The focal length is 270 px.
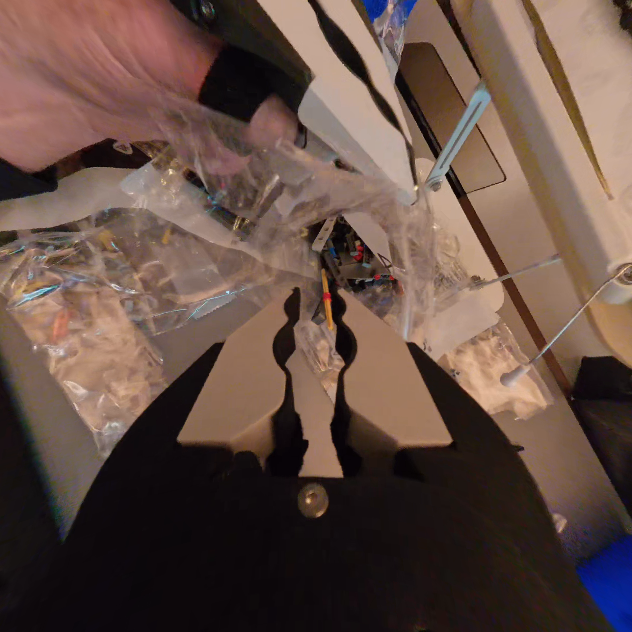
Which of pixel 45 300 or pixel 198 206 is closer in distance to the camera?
pixel 45 300

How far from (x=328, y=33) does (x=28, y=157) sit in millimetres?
180

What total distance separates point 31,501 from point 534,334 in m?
0.520

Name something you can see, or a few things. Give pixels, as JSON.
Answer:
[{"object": "yellow axle", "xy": [327, 301]}]

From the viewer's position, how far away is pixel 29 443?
0.188m

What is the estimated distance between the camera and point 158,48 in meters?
0.103

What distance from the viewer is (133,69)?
0.360ft

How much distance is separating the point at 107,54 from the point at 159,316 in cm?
16.8

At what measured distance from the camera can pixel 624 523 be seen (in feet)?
1.063

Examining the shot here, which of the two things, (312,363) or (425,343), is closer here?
(312,363)

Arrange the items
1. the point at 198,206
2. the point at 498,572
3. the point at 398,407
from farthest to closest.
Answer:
the point at 198,206 → the point at 398,407 → the point at 498,572

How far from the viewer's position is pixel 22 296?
7.22 inches

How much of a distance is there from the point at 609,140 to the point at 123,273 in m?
0.333

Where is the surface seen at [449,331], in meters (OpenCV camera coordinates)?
(0.150, 0.017, 0.296)

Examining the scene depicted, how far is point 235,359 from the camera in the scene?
8.6 centimetres

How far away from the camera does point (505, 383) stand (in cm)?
18.8

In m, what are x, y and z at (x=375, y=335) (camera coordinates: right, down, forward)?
(0.022, 0.007, 0.097)

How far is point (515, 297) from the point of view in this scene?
14.07 inches
